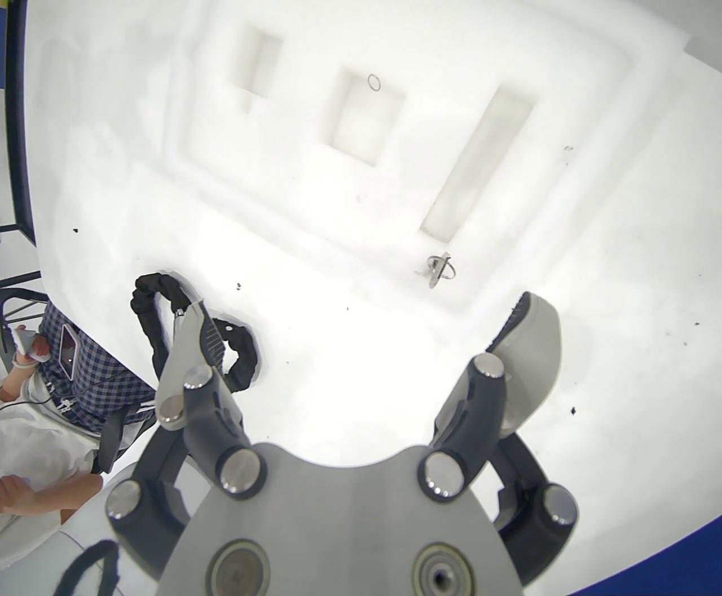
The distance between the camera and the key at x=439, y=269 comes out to seven inches.
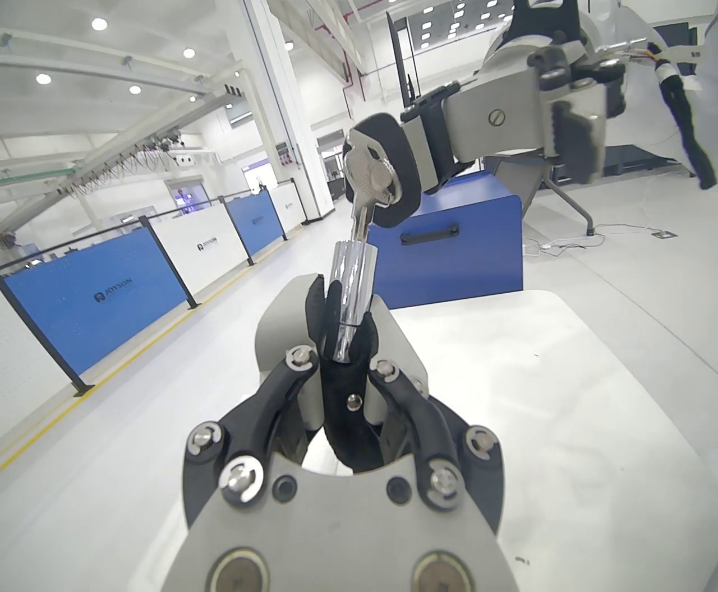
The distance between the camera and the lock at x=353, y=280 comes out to five inches.
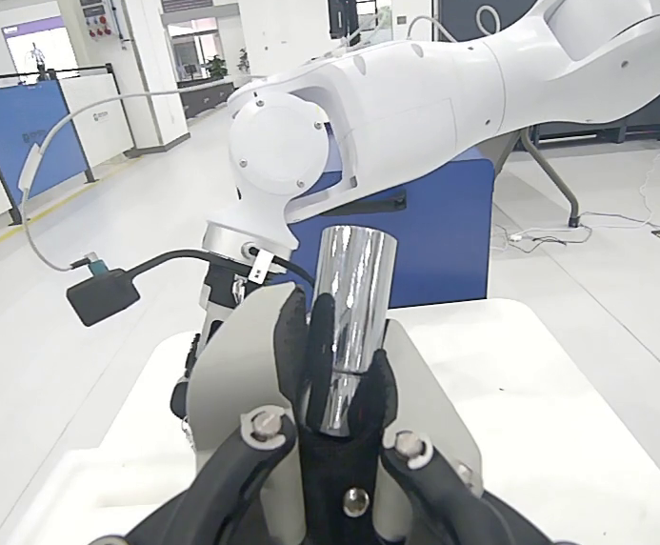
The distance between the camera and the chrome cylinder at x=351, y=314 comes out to five inches.
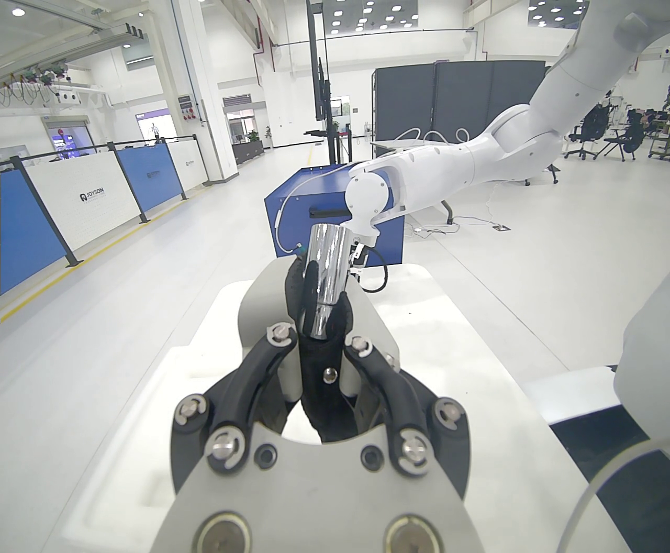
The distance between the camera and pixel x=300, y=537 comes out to two inches.
